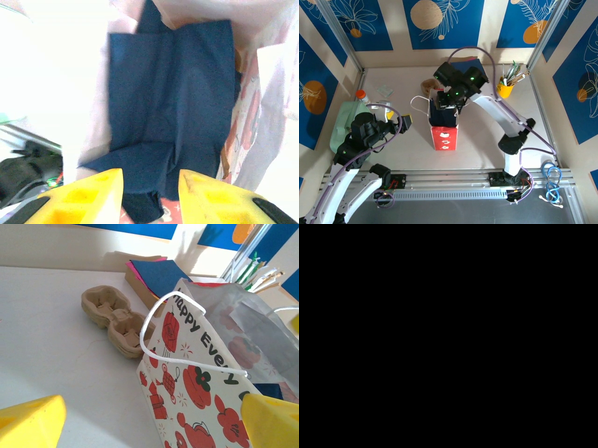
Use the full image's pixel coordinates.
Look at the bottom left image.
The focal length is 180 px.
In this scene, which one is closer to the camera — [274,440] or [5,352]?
[274,440]

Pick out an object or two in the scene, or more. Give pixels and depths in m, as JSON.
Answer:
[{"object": "bag", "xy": [196, 383], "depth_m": 0.231}]

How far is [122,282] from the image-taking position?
63.3 centimetres

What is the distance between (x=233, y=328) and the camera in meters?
0.309

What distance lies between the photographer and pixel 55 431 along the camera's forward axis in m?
0.086

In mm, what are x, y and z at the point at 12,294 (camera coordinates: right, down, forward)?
(-346, -105, 457)

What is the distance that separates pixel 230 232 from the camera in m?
0.752

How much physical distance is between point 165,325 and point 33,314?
0.348 meters

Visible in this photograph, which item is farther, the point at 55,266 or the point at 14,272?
the point at 55,266

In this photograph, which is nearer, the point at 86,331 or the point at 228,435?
the point at 228,435

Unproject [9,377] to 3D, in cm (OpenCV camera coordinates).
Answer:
(-26.2, 7.8, 33.8)

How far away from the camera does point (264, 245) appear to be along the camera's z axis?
2.575 ft

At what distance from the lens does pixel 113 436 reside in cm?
33.3

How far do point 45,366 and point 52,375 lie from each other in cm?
2.8

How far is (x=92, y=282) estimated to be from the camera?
0.584 meters

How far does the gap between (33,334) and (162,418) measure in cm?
33.0

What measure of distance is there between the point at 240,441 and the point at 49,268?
665 millimetres

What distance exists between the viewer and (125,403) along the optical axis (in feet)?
1.235
